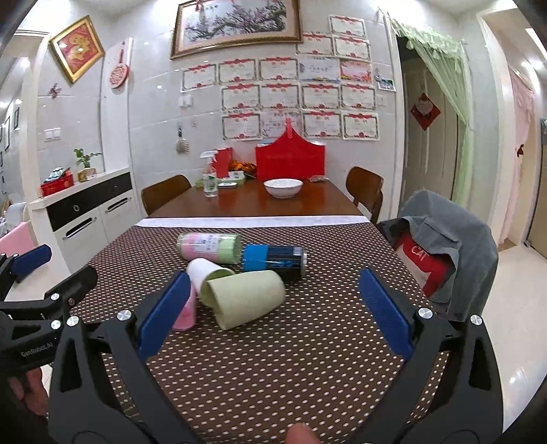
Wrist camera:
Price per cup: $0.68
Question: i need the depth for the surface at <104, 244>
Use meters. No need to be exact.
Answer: about 1.12 m

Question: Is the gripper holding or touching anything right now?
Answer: No, the gripper's jaws are open and nothing is between them.

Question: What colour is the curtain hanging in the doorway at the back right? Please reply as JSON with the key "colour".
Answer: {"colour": "light green"}

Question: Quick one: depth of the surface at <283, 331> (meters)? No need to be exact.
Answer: about 0.28 m

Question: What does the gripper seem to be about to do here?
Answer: It seems to be getting ready to pick up or sort the cups lying on the table.

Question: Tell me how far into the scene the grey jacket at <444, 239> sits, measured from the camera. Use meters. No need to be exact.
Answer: about 0.50 m

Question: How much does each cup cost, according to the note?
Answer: $0.68 per cup

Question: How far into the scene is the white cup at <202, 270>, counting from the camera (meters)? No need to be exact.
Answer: about 0.33 m

